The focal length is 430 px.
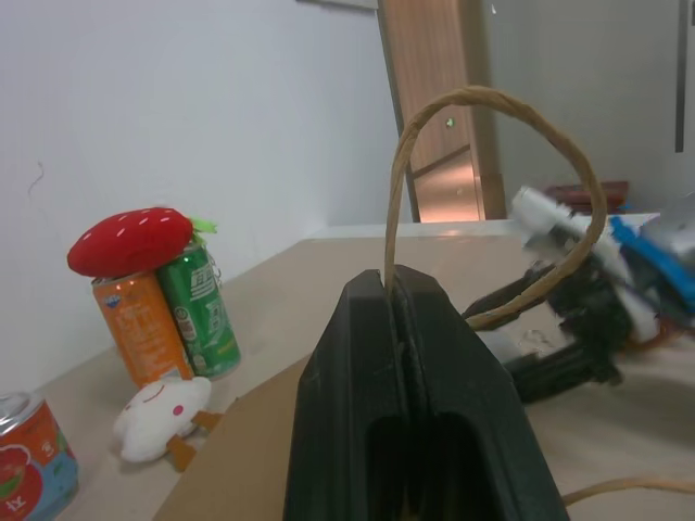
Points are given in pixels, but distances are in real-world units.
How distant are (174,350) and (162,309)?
0.136 ft

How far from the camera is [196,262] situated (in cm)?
43.8

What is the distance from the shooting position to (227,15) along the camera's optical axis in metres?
0.778

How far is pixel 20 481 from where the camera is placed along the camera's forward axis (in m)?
0.306

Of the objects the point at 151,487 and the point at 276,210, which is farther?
the point at 276,210

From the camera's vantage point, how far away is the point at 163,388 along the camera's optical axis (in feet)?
1.237

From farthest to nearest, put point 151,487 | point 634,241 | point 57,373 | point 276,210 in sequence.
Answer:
point 276,210 > point 57,373 > point 151,487 > point 634,241

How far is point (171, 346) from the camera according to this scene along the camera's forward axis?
419 mm

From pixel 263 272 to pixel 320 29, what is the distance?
1.918 feet

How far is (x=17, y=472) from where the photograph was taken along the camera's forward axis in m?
0.305

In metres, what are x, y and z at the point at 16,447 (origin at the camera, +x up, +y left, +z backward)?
(-0.135, 0.239, -0.305)

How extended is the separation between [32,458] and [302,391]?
358mm

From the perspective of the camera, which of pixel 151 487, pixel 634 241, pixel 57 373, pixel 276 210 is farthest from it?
pixel 276 210

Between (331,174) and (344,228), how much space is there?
5.66 inches

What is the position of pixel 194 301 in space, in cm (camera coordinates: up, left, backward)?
(-4.1, 15.6, -43.6)

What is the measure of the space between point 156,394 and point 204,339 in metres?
0.080

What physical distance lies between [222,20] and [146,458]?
2.414ft

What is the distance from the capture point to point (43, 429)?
1.059 feet

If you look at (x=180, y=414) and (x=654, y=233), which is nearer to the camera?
(x=654, y=233)

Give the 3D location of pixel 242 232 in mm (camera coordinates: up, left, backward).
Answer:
(52, 195, -794)

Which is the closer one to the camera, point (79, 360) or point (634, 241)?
point (634, 241)

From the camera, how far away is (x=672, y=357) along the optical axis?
328 millimetres

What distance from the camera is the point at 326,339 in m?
0.071
